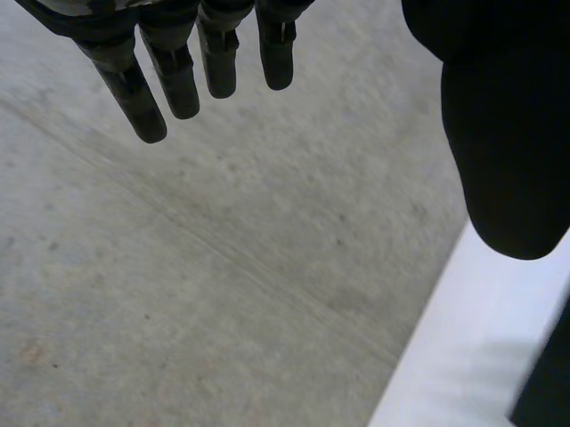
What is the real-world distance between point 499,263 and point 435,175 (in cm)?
23.2

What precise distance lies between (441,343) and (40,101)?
0.683 meters

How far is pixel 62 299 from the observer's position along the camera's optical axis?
0.469 m

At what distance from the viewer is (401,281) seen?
508 mm

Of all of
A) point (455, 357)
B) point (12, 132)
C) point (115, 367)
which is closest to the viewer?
point (455, 357)

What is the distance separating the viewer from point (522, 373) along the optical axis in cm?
24.3

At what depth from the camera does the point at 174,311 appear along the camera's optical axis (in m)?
0.474

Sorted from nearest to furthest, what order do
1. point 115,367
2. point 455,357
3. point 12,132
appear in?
1. point 455,357
2. point 115,367
3. point 12,132

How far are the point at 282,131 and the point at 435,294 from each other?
341 millimetres

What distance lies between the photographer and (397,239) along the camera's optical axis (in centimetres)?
52.8

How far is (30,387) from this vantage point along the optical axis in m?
0.433

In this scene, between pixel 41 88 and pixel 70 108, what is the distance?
6.5 centimetres

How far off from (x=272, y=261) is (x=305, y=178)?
14.2 centimetres

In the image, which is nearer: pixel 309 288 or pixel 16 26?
pixel 309 288

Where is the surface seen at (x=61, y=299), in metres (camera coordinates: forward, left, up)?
(0.469, 0.303, -0.112)

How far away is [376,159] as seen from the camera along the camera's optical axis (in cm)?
57.0

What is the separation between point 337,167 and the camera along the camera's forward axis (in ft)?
1.839

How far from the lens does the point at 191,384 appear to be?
44.6cm

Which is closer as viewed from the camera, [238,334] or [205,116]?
[238,334]

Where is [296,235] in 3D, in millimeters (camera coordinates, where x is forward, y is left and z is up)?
(520, -15, -28)

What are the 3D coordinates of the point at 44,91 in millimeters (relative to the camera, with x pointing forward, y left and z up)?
(571, 397, 207)

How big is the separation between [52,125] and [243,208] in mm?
336
